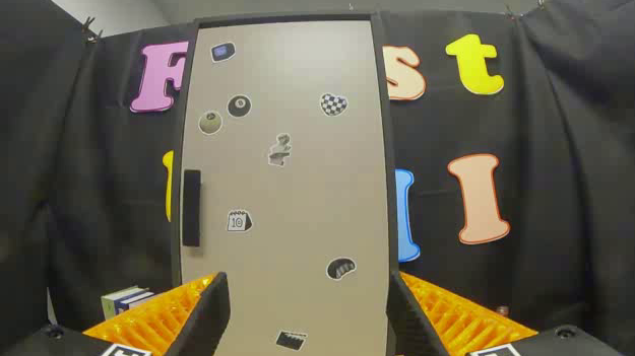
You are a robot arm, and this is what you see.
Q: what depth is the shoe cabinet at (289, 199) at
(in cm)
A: The shoe cabinet at (289, 199) sits about 53.3cm away.
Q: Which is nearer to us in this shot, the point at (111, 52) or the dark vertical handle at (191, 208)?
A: It's the dark vertical handle at (191, 208).
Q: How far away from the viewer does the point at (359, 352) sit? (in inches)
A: Depth: 19.7in.
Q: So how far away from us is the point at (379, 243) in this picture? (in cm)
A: Maybe 51.8cm.
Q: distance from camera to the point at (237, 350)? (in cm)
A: 50.0cm from the camera.
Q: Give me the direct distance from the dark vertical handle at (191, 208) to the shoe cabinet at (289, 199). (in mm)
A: Straight line: 164mm.
